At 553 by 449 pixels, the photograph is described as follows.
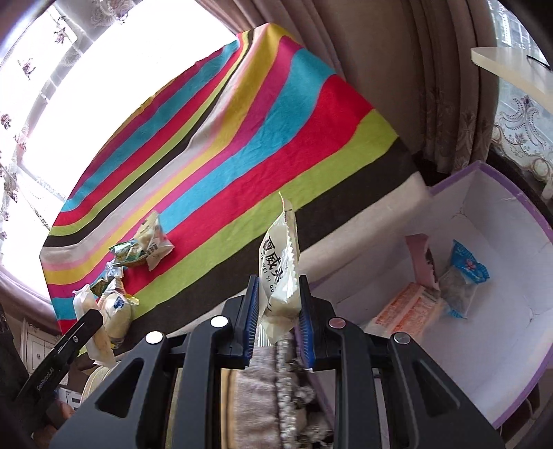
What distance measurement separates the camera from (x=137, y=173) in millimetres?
485

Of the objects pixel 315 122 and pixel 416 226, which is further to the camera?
pixel 315 122

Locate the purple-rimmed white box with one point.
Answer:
[512,345]

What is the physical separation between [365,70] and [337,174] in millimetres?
483

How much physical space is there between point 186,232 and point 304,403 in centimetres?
25.7

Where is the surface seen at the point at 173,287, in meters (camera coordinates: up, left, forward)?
(-0.074, 0.133, 0.242)

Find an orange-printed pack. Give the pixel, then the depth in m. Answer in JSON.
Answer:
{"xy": [408, 307], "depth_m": 0.182}

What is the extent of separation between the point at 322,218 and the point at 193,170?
0.933 feet

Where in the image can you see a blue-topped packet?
(463,276)

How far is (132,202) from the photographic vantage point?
1.456ft

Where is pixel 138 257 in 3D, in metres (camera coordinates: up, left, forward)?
(-0.042, 0.216, 0.277)

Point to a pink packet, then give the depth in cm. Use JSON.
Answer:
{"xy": [422, 259], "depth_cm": 20.5}

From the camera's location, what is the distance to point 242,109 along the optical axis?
0.32 m

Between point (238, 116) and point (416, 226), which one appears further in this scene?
point (238, 116)

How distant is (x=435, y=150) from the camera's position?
0.68 m

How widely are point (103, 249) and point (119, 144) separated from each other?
0.34m

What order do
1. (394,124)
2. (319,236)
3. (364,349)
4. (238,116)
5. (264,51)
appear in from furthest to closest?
(394,124) > (238,116) > (264,51) > (319,236) > (364,349)

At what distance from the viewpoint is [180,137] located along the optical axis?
0.47m

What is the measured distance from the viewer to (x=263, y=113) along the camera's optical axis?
0.30 meters

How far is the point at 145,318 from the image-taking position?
238 mm

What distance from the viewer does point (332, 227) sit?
0.19 m
